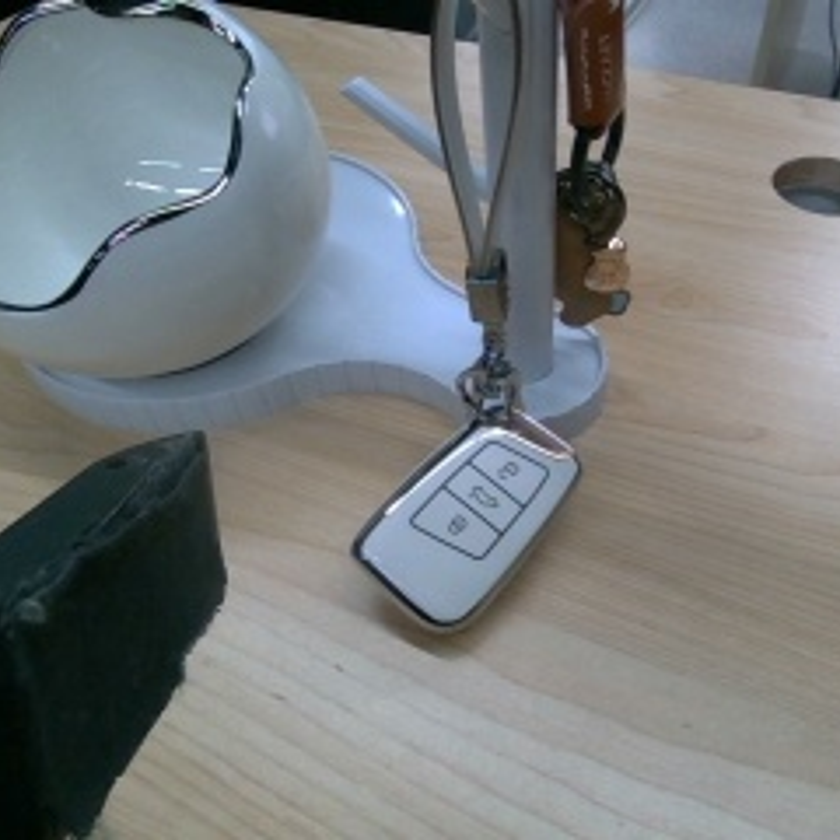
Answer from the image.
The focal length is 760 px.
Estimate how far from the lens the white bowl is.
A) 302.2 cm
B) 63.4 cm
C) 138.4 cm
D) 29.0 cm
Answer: D
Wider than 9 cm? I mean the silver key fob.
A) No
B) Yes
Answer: A
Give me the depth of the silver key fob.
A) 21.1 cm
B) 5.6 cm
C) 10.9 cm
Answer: A
